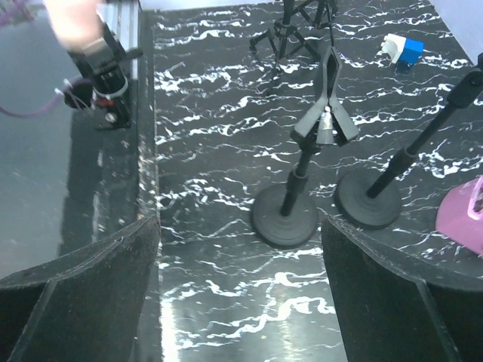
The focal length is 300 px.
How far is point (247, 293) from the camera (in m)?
0.43
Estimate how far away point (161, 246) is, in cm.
45.9
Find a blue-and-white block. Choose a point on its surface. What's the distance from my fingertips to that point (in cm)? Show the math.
Where the fingertips would meet: at (238, 223), depth ≈ 14.9 cm
Blue-and-white block: at (403, 49), depth ≈ 62.7 cm
Forward = object depth − fingertip depth = 62.7 − 14.9 = 47.8 cm
Right of the fingertips ≈ 34.7 cm
Down from the fingertips ≈ -30.8 cm
Total distance = √(forward² + right² + down²) = √(47.8² + 34.7² + (-30.8)²) = 66.6 cm
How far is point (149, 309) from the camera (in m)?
0.42
